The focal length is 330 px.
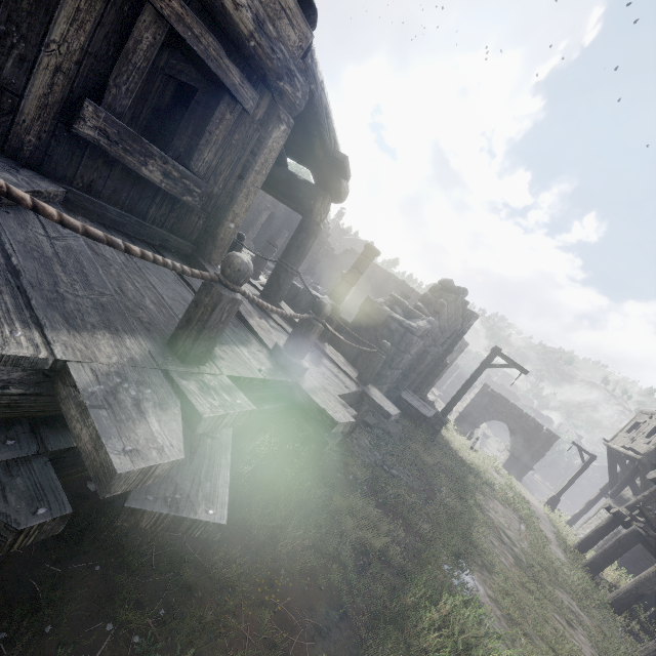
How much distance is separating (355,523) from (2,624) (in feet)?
13.0

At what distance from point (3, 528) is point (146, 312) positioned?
1391mm

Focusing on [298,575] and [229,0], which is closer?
[229,0]

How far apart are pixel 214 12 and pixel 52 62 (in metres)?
1.48

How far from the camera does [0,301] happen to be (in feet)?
4.64

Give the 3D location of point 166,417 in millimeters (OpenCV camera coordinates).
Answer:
(-761, 423, 1546)

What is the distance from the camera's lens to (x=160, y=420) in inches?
59.0

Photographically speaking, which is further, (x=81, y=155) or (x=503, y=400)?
(x=503, y=400)

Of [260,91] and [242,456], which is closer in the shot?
[242,456]

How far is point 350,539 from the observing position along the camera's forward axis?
458 centimetres

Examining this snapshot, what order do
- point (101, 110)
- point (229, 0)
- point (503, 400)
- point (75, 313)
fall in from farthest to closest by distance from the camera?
1. point (503, 400)
2. point (229, 0)
3. point (101, 110)
4. point (75, 313)

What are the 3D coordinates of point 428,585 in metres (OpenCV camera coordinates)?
(1.53, 3.90, 4.96)

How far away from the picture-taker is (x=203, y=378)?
6.80 feet

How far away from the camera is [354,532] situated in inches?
192

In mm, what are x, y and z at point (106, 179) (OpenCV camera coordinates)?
(-2138, -1427, 3160)

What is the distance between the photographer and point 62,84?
258 cm

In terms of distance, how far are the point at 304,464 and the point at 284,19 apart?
5.64 m

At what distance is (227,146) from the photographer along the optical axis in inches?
151

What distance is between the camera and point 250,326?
3.64 m

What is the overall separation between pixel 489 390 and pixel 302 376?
32509 mm

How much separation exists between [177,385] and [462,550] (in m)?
7.33

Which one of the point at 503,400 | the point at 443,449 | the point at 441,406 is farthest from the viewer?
the point at 441,406

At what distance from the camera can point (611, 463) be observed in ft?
68.2
